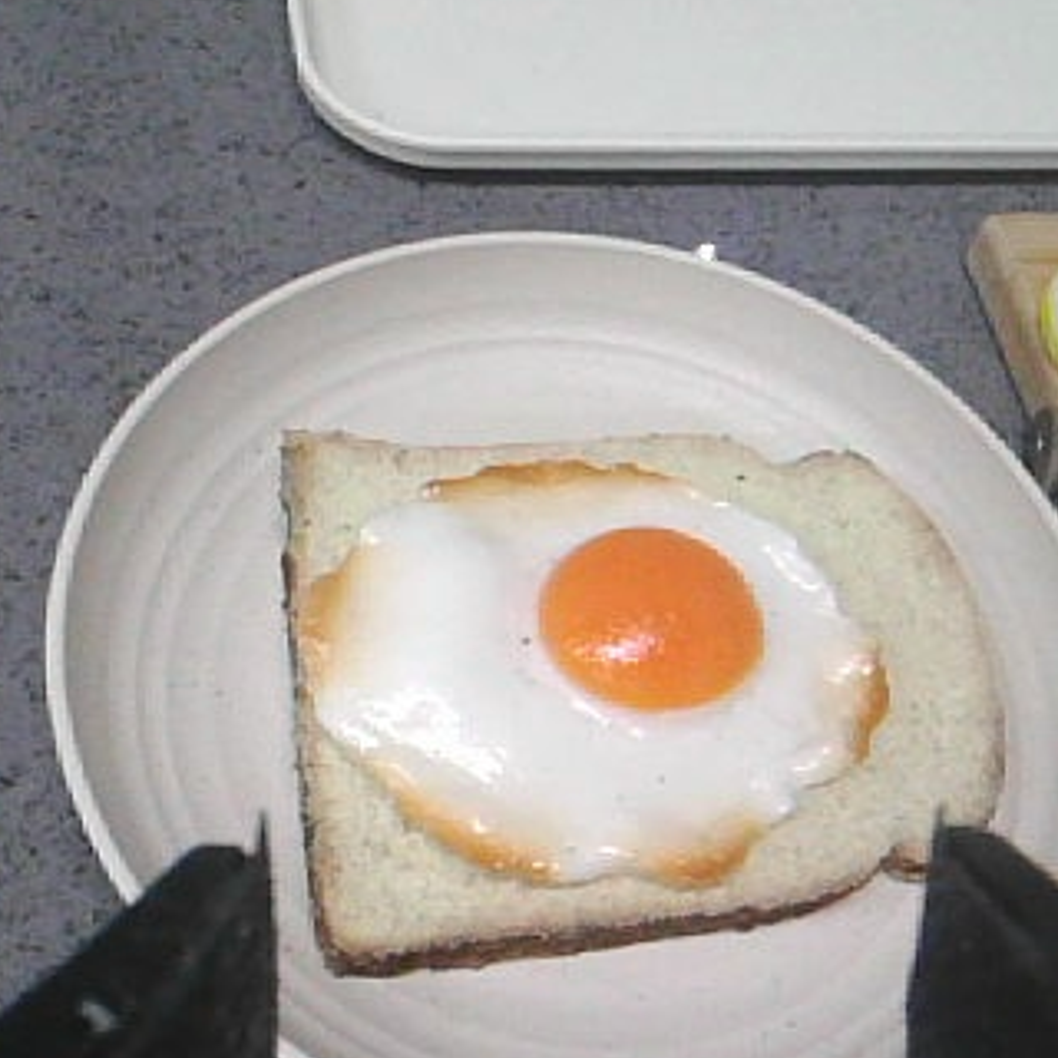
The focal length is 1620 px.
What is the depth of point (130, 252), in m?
0.365
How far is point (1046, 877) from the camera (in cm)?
10.3
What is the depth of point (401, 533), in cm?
30.1
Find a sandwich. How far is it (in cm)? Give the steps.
Location: (619, 672)
Endpoints: (295, 707), (994, 662)
Apparent size = sqrt((994 - 295)**2 + (707 - 662)**2) = 700 px
Actual size ~ 13.5 cm
Depth = focal length * actual size / apparent size = 1620 * 13.5 / 700 = 31.2 cm
